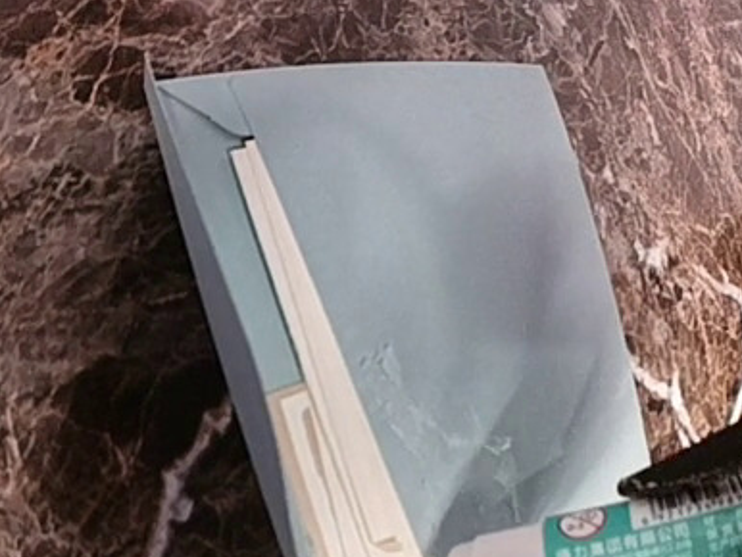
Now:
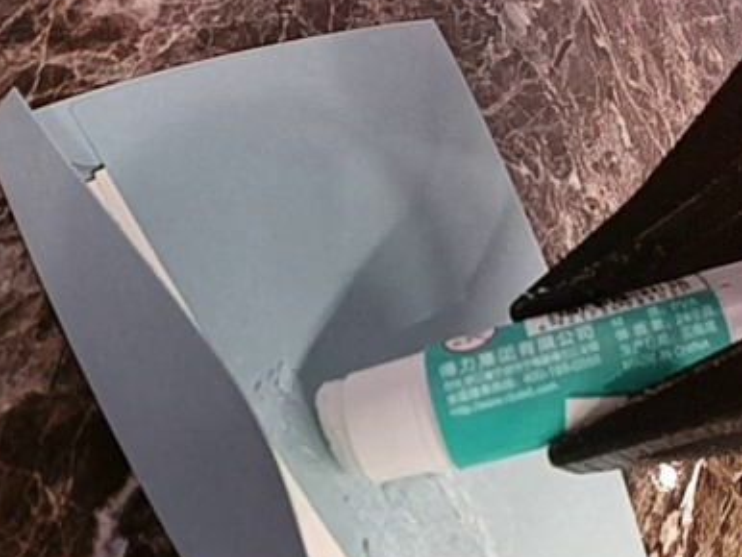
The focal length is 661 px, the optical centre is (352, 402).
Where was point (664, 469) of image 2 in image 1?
hidden
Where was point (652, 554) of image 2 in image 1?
hidden
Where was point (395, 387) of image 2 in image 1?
moved
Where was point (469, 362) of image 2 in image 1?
moved
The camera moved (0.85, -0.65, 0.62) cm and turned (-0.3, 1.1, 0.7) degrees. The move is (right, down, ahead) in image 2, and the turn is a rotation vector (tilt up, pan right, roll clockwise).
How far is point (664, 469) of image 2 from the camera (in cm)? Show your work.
Match in image 1: hidden, so can't triangulate
Depth by eye: about 18.9 cm
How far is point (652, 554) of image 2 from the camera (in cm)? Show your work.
Match in image 1: hidden, so can't triangulate
Depth by eye: about 18.5 cm
